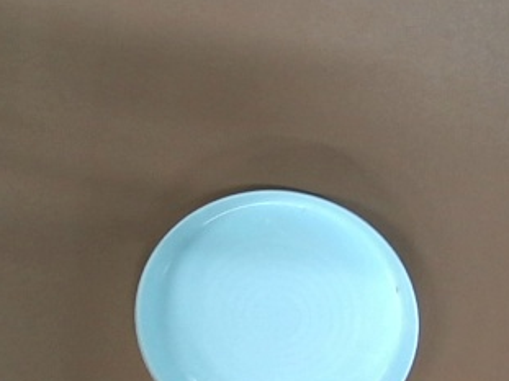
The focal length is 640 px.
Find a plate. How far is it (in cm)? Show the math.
Position in the image: (277, 304)
Edge pixels: (136, 319), (418, 319)
Span in the image = 418 − 136 = 282 px
Real span ≈ 18.6 cm
Distance = focal length × real span ÷ span in the image = 640 × 18.6 ÷ 282 = 42.2 cm
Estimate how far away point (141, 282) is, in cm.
41.6
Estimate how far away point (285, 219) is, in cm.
40.4
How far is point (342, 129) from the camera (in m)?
0.387
